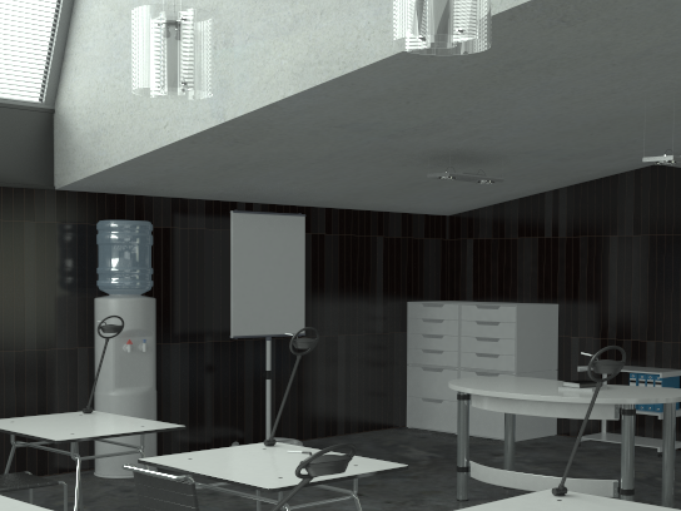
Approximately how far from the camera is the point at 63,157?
7861mm

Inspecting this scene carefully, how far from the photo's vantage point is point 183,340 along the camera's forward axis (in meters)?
8.61

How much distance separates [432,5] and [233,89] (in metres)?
2.76

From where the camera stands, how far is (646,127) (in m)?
7.57

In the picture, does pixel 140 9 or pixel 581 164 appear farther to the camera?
pixel 581 164

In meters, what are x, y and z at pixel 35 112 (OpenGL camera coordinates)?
(-2.05, 0.96, -7.86)

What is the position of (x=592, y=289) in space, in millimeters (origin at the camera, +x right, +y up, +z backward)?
(2162, -292, -9374)

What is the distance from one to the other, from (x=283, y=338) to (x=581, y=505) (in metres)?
5.78

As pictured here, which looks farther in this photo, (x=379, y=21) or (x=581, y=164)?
(x=581, y=164)

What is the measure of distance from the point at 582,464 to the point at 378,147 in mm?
2848

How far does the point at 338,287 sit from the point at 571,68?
4103mm

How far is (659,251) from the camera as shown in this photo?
889 centimetres

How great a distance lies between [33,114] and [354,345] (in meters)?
3.41

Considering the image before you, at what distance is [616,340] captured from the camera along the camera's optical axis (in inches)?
362

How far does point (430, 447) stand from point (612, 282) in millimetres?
2082

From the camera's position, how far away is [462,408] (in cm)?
683

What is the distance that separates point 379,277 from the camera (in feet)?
32.9

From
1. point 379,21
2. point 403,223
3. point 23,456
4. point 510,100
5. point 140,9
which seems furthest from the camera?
point 403,223

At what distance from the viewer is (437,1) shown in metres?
3.86

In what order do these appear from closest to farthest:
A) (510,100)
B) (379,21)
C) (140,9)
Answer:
1. (140,9)
2. (379,21)
3. (510,100)

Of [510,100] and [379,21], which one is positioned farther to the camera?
[510,100]

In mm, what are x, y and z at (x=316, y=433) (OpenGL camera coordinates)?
(-207, -1528, -9509)

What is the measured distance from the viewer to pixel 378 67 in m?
5.70
